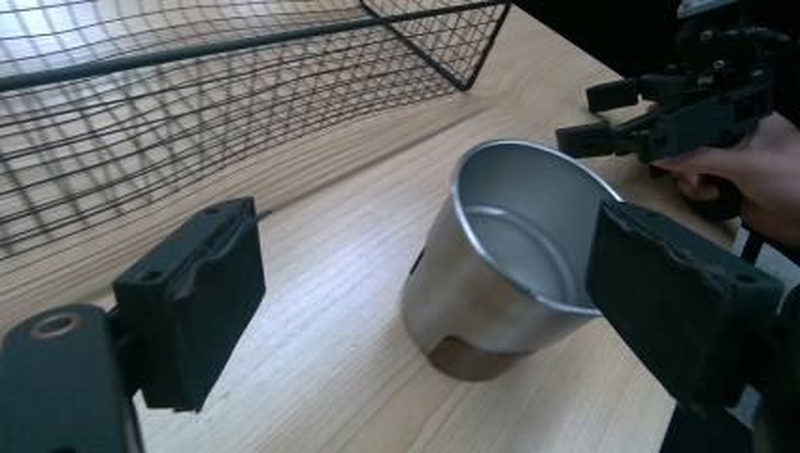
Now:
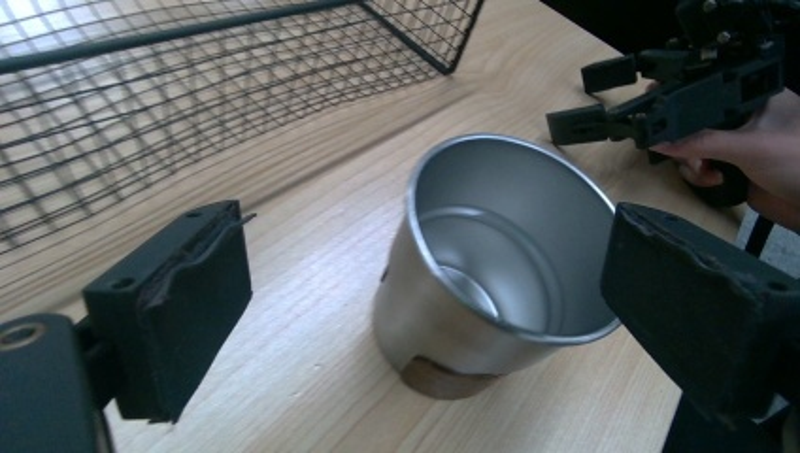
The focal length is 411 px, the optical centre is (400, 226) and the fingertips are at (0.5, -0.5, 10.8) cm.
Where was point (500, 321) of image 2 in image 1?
[534, 293]
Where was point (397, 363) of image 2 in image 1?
[426, 346]
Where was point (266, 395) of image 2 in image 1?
[309, 369]
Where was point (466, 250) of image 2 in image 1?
[490, 245]
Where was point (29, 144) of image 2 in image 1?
[34, 155]
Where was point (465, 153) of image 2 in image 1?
[495, 156]
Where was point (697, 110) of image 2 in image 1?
[694, 129]
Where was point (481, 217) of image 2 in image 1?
[505, 217]
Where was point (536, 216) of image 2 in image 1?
[555, 216]
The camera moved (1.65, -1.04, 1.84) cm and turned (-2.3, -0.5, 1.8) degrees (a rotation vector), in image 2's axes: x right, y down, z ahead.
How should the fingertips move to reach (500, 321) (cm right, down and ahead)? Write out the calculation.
Match in image 1: (534, 293)
Lens distortion: small
Without the rotation = (534, 293) rotated by (2.3, 0.5, -1.8) degrees = (539, 272)
Shift in y = 272 - 321 = -49 px
Pixels from centre = 272 - 226 = 46 px
Depth = (focal length · move down - pixels from centre · move ahead) / shift = (411 · (-1.04) - 46 · 1.84) / (-49) = (-427.44 - 84.64) / (-49) = -512.08 / (-49) = 10.5 cm
Right of the camera = (x - centre x) · depth / focal length = (500 - 400) · 10.5 / 411 = 2.6 cm
Down from the camera = (y - centre y) · depth / focal length = (321 - 226) · 10.5 / 411 = 2.4 cm
From the fingertips = (right, down, depth) - fingertips = (2.6, 2.4, 10.5) - (0.5, -0.5, 10.8) = (2.1, 2.9, -0.3) cm
Would closing now pinch that exact spot? no
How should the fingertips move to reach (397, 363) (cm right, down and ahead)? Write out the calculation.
Match in image 1: (426, 346)
Lens distortion: small
Without the rotation = (426, 346) rotated by (2.3, 0.5, -1.8) degrees = (433, 327)
Shift in x = 433 - 397 = 36 px
Pixels from centre = 433 - 400 = 33 px
Depth = (focal length · move right - pixels from centre · move ahead) / shift = (411 · 1.65 - 33 · 1.84) / 36 = (678.15 - 60.72) / 36 = 617.43 / 36 = 17.2 cm
Right of the camera = (x - centre x) · depth / focal length = (397 - 400) · 17.2 / 411 = -0.1 cm
Down from the camera = (y - centre y) · depth / focal length = (363 - 226) · 17.2 / 411 = 5.7 cm
From the fingertips = (right, down, depth) - fingertips = (-0.1, 5.7, 17.2) - (0.5, -0.5, 10.8) = (-0.6, 6.2, 6.4) cm
Would closing now pinch that exact spot? no
